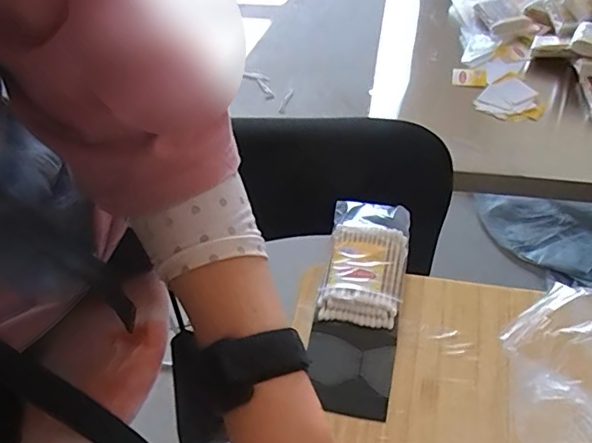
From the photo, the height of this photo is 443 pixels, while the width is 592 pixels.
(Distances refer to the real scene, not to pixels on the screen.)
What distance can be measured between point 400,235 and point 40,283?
0.284 metres

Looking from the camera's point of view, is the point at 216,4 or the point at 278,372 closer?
the point at 278,372

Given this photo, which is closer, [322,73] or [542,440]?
[542,440]

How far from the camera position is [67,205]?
0.426m

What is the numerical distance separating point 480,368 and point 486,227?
774 millimetres

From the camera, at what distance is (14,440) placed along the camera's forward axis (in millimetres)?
417

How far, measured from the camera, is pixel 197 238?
28.4 centimetres

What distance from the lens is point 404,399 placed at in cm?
33.2

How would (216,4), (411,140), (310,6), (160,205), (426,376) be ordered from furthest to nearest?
1. (310,6)
2. (216,4)
3. (411,140)
4. (426,376)
5. (160,205)

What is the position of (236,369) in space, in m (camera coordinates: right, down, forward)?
(-0.030, 0.075, 0.255)

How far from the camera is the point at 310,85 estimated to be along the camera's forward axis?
1648 millimetres

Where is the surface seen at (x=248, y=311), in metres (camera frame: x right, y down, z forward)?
(-0.026, 0.049, 0.275)

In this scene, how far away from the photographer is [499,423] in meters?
0.322

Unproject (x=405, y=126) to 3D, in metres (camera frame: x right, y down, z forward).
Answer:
(0.108, -0.093, 0.492)

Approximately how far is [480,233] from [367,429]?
83.6cm

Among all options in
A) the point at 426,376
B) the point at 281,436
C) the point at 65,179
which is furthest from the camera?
the point at 65,179

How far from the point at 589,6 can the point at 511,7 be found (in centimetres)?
10.4

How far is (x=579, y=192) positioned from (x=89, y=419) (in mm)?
527

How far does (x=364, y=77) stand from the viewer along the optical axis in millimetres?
1571

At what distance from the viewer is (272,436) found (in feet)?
0.836

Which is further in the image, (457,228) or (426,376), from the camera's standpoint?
(457,228)

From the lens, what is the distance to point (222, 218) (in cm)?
29.2

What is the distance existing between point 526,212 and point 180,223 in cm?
95.5
